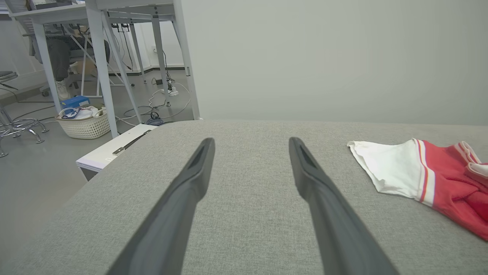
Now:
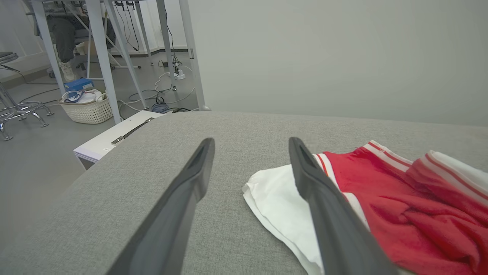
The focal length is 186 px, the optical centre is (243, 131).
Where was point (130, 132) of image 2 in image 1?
[130, 143]
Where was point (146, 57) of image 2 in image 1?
[139, 75]
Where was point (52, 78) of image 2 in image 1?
[44, 97]
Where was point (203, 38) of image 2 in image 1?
[198, 58]
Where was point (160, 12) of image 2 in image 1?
[155, 34]
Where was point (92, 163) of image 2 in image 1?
[95, 173]
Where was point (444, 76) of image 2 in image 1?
[403, 85]
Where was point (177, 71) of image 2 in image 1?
[170, 88]
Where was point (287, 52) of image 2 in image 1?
[271, 69]
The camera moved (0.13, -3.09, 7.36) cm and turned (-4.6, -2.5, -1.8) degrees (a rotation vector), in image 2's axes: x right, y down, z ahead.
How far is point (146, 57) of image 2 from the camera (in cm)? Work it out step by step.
Same point in image 1: (139, 75)
Lens distortion: small
Corrected for the turn = (139, 75) rotated by (4.6, 2.5, 1.8) degrees = (149, 57)
Shift in x = 149 - 146 = 3 px, too small to triangulate
Depth by eye ≈ 256.4 cm
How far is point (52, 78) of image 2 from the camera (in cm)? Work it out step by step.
Same point in image 1: (44, 97)
Lens distortion: too large to triangulate
Depth by eye ≈ 203.9 cm
